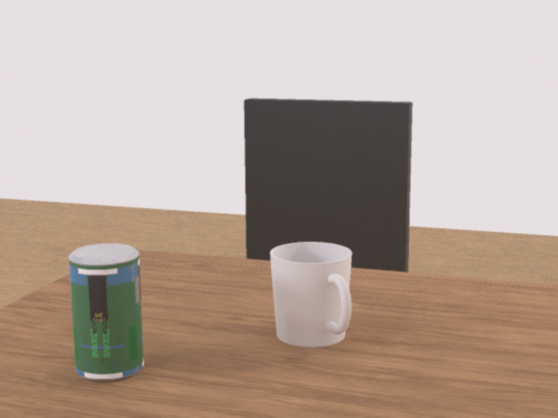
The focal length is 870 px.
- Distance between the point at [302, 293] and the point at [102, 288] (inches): 8.3
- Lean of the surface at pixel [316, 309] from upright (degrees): 4
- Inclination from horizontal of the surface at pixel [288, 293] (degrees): 86
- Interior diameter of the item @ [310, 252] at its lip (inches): 3.3
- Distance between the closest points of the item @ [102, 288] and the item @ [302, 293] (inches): 5.8
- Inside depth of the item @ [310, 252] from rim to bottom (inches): 3.4
